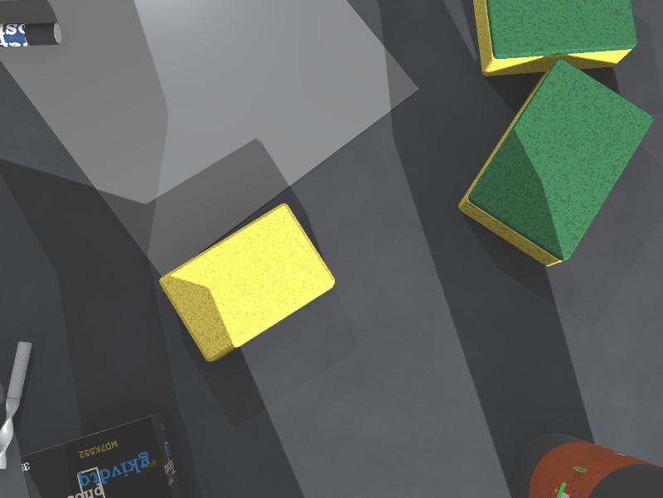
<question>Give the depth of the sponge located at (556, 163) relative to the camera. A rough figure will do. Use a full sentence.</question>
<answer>Relative to the camera, the sponge located at (556, 163) sits at a depth of 42 centimeters.</answer>
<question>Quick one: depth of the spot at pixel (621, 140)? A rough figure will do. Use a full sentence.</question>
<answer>The distance between the lens and the spot at pixel (621, 140) is 43 centimeters.</answer>
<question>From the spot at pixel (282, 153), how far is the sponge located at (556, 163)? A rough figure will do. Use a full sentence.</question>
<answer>The spot at pixel (282, 153) and the sponge located at (556, 163) are 17 centimeters apart.</answer>
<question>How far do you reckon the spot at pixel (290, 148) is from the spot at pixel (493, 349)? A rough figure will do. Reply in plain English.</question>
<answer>Straight-line distance, the spot at pixel (290, 148) to the spot at pixel (493, 349): 18 centimeters.</answer>
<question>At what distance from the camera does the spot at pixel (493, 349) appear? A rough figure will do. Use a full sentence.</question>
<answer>The spot at pixel (493, 349) appears at a camera distance of 44 centimeters.</answer>
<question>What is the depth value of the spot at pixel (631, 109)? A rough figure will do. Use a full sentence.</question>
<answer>The spot at pixel (631, 109) sits 43 centimeters from the camera.</answer>
